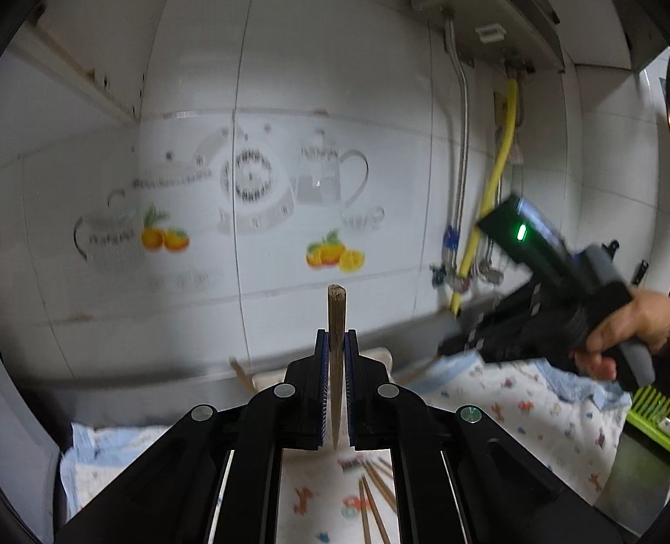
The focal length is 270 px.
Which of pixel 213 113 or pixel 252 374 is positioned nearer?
pixel 213 113

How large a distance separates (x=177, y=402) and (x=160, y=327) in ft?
0.41

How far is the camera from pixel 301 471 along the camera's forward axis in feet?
1.03

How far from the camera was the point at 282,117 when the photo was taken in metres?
0.30

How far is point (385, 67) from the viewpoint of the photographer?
1.090 ft

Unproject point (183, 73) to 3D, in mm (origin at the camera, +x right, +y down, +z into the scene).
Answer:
(-187, -243, 221)

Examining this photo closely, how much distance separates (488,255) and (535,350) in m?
0.47

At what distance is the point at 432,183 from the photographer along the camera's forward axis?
0.45 meters

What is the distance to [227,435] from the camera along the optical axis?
0.06 metres

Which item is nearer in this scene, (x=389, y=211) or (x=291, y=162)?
(x=291, y=162)

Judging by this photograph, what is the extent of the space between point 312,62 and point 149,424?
24.10 inches

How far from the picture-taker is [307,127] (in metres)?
0.32

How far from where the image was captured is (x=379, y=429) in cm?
6.9

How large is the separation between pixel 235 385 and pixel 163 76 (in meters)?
0.44

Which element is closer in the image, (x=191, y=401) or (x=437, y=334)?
(x=191, y=401)

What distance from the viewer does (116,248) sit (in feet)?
0.84

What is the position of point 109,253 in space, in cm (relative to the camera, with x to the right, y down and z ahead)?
(-28.8, -2.2, 25.3)

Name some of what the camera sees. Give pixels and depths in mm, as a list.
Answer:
- wooden chopstick [337, 310]: 112 mm
